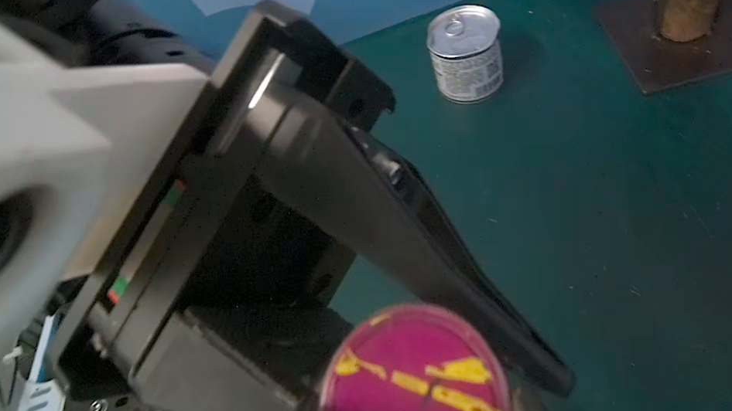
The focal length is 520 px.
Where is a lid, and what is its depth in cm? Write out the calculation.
Location: (464, 30)
Edge pixels: (428, 35), (499, 26)
Size in pixels = sqrt((499 - 428)^2 + (35 - 26)^2) = 72 px
True size: about 7.3 cm
Depth = focal length * true size / size in pixels = 520 * 7.3 / 72 = 52.7 cm
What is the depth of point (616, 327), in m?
0.373
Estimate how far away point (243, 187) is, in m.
0.126
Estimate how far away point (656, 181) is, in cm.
43.9
